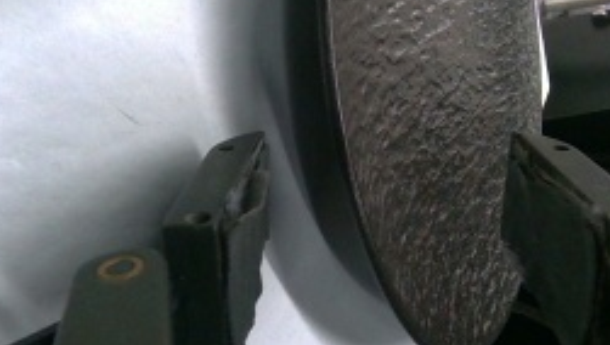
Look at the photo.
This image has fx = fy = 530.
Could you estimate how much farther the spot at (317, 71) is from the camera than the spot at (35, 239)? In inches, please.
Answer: approximately 2.3in
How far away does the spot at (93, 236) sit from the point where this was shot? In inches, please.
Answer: approximately 3.7in
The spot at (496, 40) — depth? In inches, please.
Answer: approximately 9.6in
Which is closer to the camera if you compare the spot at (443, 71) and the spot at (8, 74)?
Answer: the spot at (8, 74)
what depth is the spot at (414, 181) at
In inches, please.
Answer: approximately 6.8in
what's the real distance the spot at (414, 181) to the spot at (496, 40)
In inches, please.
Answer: approximately 4.4in
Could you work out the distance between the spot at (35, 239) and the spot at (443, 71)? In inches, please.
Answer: approximately 6.1in
